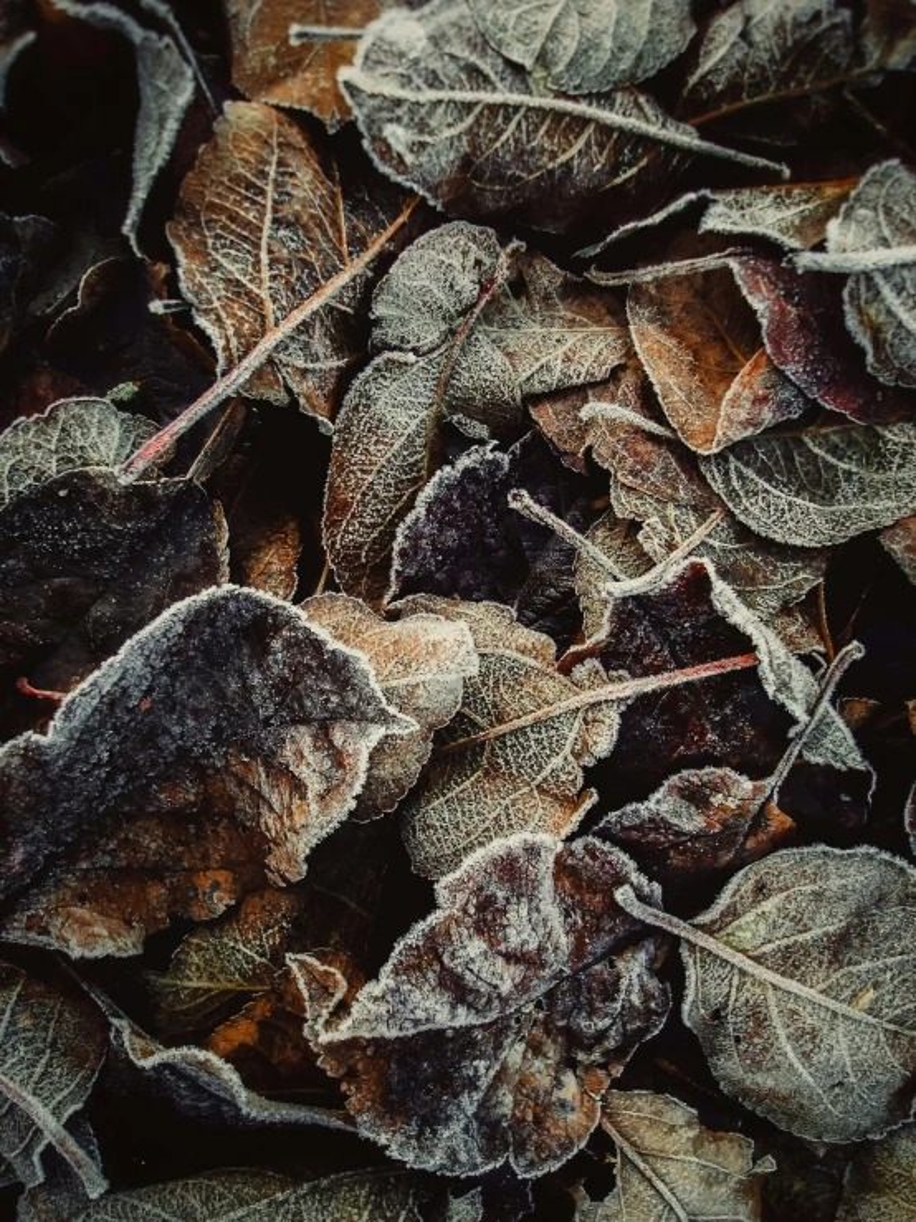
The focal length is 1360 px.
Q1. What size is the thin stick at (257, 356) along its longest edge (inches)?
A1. 2.4 in

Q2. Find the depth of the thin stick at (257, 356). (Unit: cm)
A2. 20.8 cm

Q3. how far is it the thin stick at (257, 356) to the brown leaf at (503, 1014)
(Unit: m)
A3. 0.105 m

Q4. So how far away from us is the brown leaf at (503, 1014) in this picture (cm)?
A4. 19.7 cm

